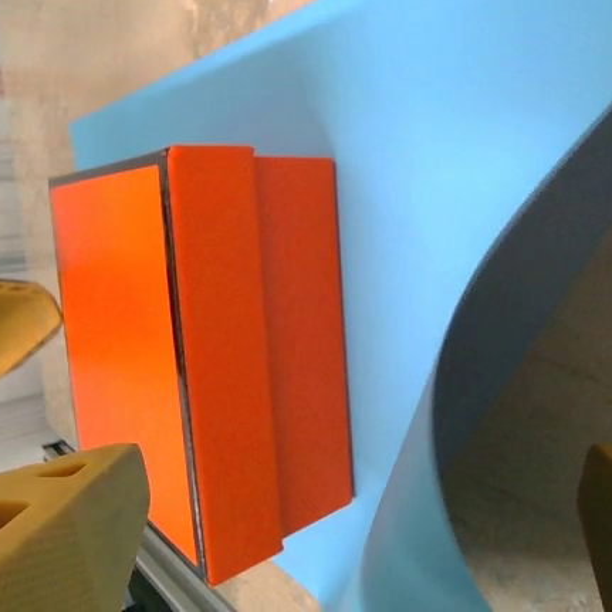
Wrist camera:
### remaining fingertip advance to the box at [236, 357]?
89 mm

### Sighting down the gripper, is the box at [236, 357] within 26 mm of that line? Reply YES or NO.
NO

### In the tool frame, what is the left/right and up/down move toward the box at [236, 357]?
left: 44 mm, then down: 42 mm

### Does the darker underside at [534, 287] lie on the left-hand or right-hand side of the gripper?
right

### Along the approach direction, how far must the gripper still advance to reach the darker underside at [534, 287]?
70 mm

